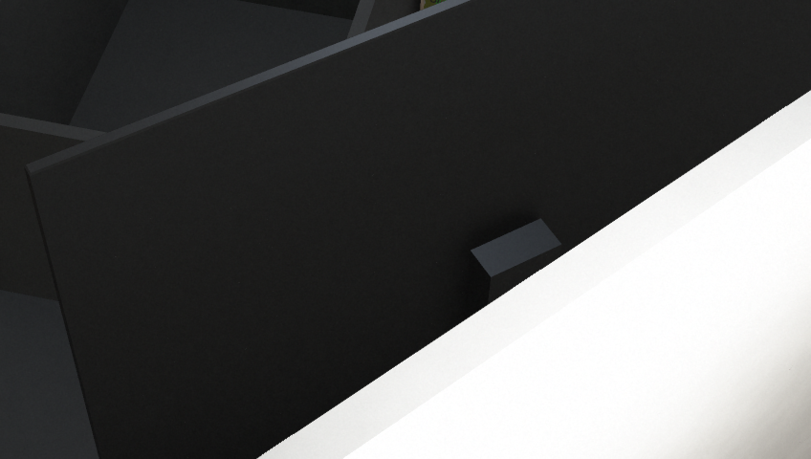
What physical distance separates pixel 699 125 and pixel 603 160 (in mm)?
81

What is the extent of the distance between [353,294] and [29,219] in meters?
0.374

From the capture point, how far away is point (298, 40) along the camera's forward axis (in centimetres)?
152.4

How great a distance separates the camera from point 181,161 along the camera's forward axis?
2.648 ft

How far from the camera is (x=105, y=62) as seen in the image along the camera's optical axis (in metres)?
1.500

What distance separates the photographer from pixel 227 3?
5.100 ft

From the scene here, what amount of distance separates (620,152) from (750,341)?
0.778ft

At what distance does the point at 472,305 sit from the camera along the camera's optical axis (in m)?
1.055

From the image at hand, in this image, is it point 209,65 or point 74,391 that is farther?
point 209,65

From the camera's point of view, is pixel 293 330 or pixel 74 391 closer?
pixel 293 330

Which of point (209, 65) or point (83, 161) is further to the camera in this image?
point (209, 65)

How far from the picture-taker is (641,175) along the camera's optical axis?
1.070m

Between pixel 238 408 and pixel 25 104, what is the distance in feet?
1.463

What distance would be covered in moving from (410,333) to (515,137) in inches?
6.93

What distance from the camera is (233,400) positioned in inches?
39.41

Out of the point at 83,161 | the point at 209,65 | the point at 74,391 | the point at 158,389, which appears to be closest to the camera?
the point at 83,161

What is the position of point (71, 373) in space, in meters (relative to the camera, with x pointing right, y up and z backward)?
(-0.275, -0.118, -1.284)

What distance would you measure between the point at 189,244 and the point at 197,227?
13 mm

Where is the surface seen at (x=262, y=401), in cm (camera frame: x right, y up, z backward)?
(-9.3, -11.2, -102.0)

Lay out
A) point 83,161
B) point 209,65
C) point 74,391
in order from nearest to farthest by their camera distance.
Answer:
point 83,161
point 74,391
point 209,65

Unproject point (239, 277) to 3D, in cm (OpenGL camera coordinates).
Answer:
(-9.7, -2.8, -90.8)

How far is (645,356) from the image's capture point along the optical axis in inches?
28.88

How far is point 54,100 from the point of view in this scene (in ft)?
4.597
